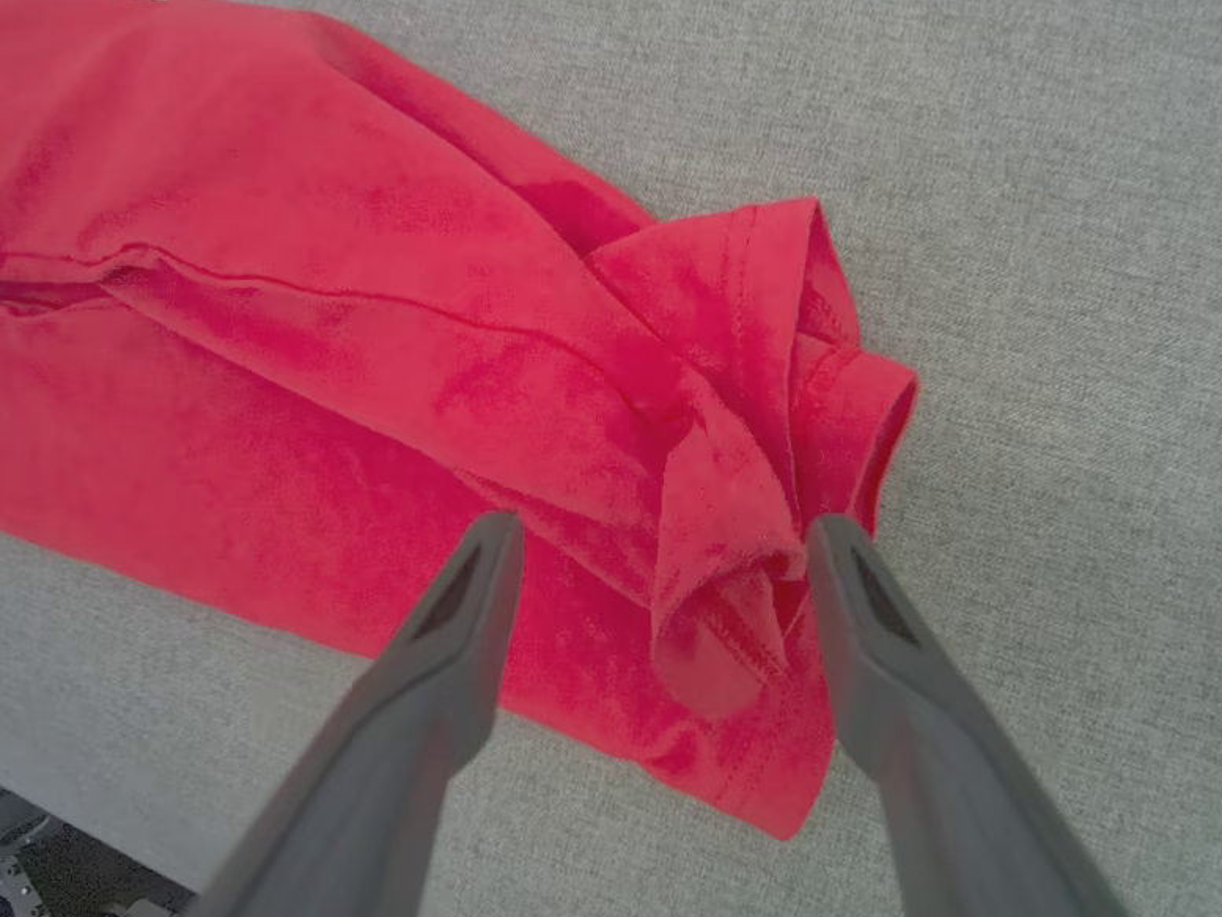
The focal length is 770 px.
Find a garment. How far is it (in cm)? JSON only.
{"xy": [106, 252], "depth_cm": 18.8}
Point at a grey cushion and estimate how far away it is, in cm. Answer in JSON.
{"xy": [1202, 95], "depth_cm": 17.1}
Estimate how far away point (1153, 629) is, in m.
0.16
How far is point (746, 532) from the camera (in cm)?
13.3
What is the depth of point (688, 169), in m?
0.19
